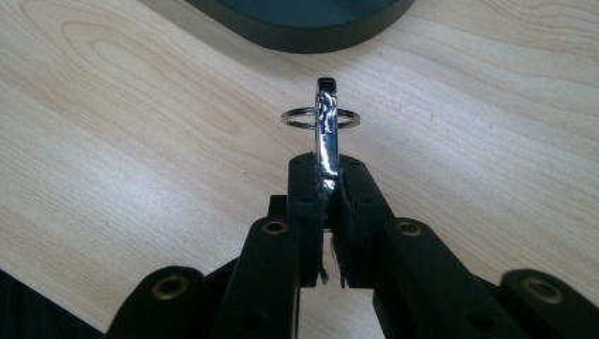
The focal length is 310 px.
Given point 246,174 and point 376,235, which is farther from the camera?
point 246,174

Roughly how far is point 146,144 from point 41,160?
6.2cm

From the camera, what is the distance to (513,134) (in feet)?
0.555

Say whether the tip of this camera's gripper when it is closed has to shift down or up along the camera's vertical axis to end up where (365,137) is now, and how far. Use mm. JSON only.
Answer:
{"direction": "up", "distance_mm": 24}

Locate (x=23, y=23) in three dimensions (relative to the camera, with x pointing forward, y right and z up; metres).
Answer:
(0.183, -0.165, 0.087)

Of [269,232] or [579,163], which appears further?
[579,163]

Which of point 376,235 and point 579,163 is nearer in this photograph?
point 376,235

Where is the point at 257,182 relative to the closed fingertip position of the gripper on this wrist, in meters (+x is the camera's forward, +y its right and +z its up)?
(0.059, -0.032, -0.001)

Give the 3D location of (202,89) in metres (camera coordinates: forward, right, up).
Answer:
(0.176, -0.055, 0.046)

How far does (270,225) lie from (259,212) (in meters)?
0.097

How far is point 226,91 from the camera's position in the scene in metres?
0.176

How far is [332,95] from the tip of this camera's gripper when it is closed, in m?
0.039

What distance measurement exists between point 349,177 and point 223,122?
10.6cm

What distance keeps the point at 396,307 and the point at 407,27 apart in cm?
16.1

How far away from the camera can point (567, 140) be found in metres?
0.168

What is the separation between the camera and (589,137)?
168 mm

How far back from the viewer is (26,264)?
0.173 metres

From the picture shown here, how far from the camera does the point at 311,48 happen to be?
16.8 centimetres

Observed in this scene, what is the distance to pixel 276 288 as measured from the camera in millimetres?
56

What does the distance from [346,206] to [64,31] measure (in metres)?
0.205

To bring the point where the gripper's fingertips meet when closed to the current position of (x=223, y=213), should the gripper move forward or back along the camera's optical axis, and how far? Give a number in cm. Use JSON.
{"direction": "forward", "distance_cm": 5.9}

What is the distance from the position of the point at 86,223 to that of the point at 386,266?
0.571 ft

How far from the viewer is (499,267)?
0.165 meters

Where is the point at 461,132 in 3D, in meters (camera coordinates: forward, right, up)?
(0.170, 0.090, 0.021)

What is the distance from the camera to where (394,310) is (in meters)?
0.067
